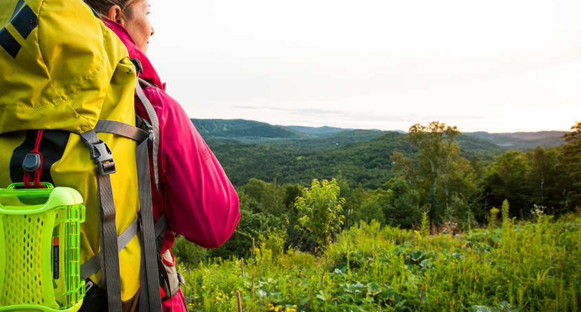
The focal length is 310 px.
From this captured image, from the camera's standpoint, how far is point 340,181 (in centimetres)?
3926

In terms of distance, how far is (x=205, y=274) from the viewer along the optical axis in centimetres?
322

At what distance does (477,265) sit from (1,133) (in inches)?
140

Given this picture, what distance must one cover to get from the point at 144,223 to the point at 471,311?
8.14 ft

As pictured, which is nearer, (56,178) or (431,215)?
(56,178)

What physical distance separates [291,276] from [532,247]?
263 centimetres

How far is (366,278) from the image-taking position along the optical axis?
299cm

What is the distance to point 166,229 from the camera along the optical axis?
3.24ft

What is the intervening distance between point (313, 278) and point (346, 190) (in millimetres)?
36961

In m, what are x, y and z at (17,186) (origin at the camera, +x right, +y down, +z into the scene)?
(-0.60, 0.07, 0.63)

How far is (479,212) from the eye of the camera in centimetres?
3306

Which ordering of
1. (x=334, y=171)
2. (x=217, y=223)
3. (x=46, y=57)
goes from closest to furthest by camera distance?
(x=46, y=57) < (x=217, y=223) < (x=334, y=171)

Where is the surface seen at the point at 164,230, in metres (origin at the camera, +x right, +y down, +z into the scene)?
(-0.40, 0.23, 0.94)

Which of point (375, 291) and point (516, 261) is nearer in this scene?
point (375, 291)

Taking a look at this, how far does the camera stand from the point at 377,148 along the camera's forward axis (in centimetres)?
8204

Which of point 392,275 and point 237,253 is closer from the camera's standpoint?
point 392,275

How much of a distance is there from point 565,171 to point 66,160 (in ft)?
120

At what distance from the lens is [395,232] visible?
550 cm

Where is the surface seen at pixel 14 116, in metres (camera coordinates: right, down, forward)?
(-0.62, -0.09, 0.63)

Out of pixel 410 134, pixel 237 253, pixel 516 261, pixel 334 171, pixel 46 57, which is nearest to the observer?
pixel 46 57

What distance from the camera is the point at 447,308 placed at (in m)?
2.48

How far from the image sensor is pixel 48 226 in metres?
0.61

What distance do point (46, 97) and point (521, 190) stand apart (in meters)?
39.5
